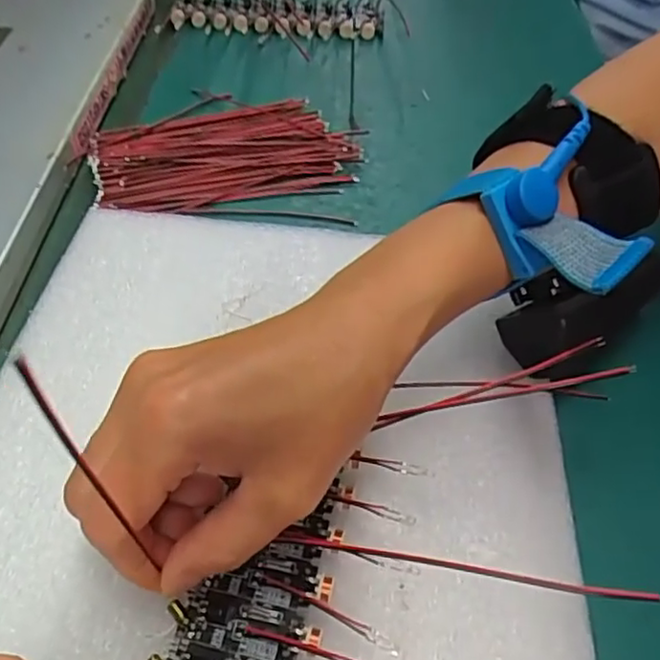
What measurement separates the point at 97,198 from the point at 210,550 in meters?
0.230

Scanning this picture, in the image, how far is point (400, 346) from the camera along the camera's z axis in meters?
0.190

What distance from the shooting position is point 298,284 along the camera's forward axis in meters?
0.294

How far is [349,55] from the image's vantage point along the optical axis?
1.524 feet

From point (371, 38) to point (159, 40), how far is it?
157 mm

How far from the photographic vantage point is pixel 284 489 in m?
0.173

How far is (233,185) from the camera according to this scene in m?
0.354

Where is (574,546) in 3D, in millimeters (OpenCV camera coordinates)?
(81, 72, 218)

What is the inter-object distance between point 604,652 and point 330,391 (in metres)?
0.128

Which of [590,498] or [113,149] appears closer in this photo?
[590,498]

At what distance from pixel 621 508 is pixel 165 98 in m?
0.357

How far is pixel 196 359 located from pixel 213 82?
30.6cm

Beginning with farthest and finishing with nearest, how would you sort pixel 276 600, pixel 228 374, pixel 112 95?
pixel 112 95, pixel 276 600, pixel 228 374

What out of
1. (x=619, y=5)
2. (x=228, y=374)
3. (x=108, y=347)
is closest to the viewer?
(x=228, y=374)

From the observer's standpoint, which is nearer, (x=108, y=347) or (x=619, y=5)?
(x=108, y=347)

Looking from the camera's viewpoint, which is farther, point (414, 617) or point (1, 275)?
point (1, 275)

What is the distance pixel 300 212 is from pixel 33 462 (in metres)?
0.185

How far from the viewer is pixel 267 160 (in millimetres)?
365

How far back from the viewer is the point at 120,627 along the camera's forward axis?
0.627ft

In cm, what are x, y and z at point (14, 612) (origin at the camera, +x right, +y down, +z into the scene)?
(-9.7, 8.7, 19.3)

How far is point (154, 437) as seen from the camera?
0.158 meters

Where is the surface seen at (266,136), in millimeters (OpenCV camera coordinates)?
(-38, -114, 378)

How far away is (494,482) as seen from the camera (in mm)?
230
